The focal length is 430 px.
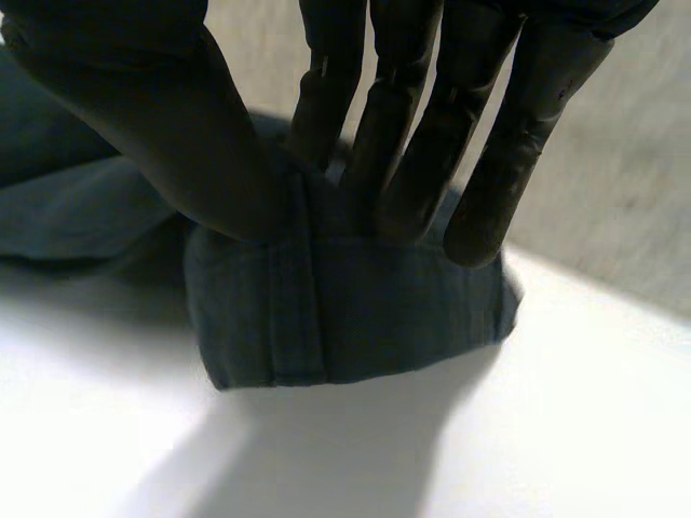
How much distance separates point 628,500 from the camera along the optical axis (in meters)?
0.28

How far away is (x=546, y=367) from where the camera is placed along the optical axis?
14.18 inches

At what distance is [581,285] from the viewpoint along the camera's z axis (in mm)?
509

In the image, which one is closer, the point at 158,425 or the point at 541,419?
the point at 158,425

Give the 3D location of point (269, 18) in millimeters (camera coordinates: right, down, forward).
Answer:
(-100, -328, 586)

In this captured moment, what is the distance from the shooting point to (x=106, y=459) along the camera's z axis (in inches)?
8.61

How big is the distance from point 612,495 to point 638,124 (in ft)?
1.27

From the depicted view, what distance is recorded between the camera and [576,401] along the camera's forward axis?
0.33 m

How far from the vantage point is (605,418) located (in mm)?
329

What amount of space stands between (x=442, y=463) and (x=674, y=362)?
31.3cm

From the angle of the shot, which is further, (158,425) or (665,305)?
(665,305)

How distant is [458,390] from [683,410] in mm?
213

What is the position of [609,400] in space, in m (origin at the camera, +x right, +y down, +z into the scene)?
(0.220, 0.120, 0.346)

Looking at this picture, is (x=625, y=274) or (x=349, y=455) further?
(x=625, y=274)

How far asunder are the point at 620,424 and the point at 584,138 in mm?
320

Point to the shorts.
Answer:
[346,313]

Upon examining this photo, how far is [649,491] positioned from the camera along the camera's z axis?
11.34 inches

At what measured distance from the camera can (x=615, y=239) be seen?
0.51m
